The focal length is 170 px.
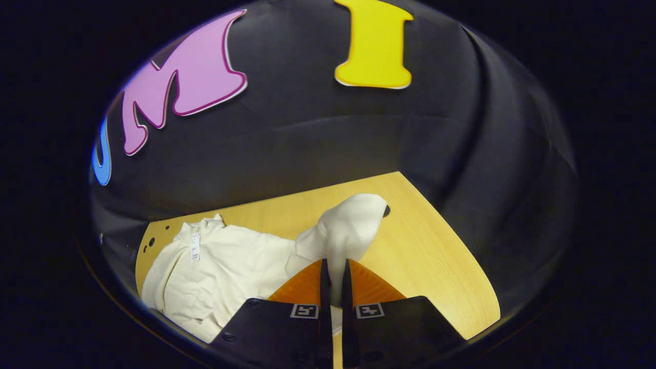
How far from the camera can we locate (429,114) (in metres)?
0.338

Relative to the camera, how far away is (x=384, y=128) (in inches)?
14.01

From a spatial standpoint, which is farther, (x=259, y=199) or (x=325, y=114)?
(x=259, y=199)

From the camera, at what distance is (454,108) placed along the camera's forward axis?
322 millimetres

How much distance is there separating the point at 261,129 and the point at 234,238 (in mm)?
287

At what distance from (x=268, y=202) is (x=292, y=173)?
0.126 metres

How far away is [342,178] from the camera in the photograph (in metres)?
0.463

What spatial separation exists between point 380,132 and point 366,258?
31.8cm

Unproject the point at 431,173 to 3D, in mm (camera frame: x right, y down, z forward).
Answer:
(347, -58, 478)

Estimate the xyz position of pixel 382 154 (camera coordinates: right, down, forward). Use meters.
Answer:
(0.144, -0.108, 0.422)

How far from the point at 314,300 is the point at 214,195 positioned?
0.446m

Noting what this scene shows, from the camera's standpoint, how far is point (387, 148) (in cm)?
41.1

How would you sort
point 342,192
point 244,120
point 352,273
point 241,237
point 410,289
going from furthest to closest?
point 342,192 → point 241,237 → point 244,120 → point 410,289 → point 352,273

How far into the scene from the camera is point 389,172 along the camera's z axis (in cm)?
49.0

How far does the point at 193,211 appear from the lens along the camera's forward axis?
0.413m

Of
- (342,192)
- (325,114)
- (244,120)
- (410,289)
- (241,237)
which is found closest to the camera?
(410,289)

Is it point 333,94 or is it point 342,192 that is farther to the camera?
point 342,192

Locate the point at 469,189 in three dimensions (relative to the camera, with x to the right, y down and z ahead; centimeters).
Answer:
(45.4, 0.1, 39.0)

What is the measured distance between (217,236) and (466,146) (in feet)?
2.547

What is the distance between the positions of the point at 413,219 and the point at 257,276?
37.1 centimetres

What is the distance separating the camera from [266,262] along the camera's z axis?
0.294 meters

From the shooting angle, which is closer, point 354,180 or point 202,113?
point 202,113

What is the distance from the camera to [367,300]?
7.4 centimetres
